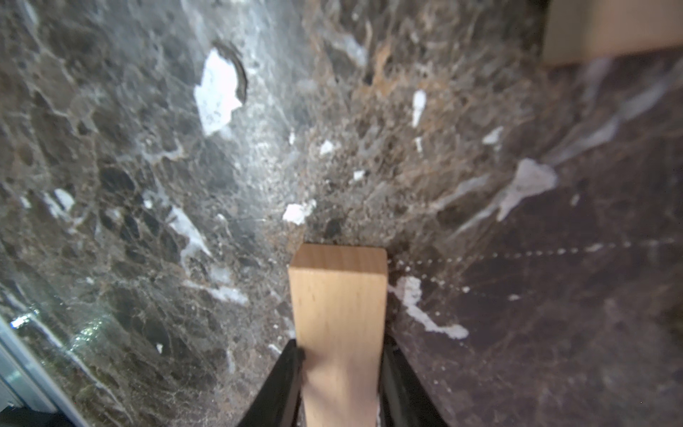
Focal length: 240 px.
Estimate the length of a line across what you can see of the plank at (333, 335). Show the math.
Physical span ≈ 2.9 cm
Opposite edges: (296, 335), (383, 335)
Apparent span = 383 - 296 = 87 px
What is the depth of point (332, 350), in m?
0.081
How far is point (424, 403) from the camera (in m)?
0.063
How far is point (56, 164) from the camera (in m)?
0.086
